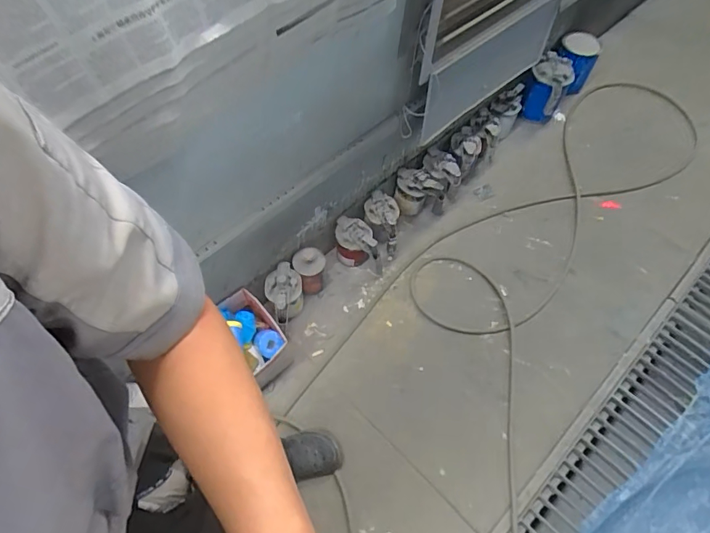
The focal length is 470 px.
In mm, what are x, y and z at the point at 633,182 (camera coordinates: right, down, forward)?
(1112, -338, 1870)

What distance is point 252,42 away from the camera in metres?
0.877

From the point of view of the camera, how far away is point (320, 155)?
50.03 inches

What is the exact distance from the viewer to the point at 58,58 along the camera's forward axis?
0.566m

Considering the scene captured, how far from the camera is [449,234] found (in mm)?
1725

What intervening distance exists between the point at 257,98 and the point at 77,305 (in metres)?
0.862

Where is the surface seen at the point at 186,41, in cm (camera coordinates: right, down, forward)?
(-25.0, -33.3, 67.9)

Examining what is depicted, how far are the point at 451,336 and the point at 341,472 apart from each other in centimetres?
53.4

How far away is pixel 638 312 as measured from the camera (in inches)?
60.12

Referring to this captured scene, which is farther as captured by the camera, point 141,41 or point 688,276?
point 688,276

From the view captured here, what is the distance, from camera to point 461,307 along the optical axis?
154.8 cm

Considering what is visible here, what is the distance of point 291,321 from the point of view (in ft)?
4.939

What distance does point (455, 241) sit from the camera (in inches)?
66.71

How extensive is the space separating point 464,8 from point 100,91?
4.383 ft

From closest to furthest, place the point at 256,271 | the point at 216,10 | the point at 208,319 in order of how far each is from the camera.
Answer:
the point at 208,319
the point at 216,10
the point at 256,271

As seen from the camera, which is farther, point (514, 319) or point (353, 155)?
point (514, 319)

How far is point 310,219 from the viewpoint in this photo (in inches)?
57.30

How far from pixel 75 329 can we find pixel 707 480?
1.133m

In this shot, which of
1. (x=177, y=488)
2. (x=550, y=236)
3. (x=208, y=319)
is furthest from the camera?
(x=550, y=236)

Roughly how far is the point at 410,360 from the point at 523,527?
52.6cm

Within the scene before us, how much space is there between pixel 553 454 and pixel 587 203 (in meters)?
0.974

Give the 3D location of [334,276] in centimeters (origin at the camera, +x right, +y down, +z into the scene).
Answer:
(-7.0, 3.6, 162.4)

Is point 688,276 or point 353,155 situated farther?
point 688,276
